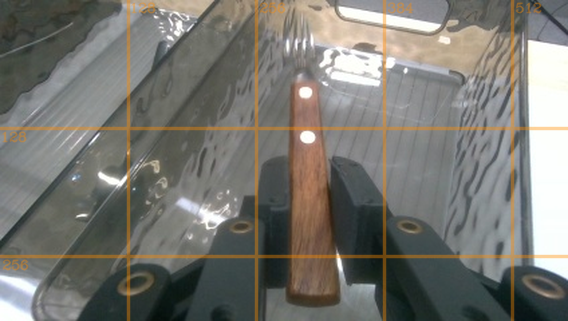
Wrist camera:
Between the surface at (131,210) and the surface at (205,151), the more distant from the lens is the surface at (205,151).
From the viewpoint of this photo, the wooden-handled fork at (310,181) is 9 cm away.
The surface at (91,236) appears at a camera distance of 11 cm.
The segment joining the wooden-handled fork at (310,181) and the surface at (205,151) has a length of 10 cm.
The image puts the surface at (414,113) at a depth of 23 cm.
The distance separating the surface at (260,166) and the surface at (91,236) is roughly 12 cm.
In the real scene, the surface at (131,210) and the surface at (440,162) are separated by 20 cm, point to point.
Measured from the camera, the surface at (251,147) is 22 cm away.
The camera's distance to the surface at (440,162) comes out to 21 cm.
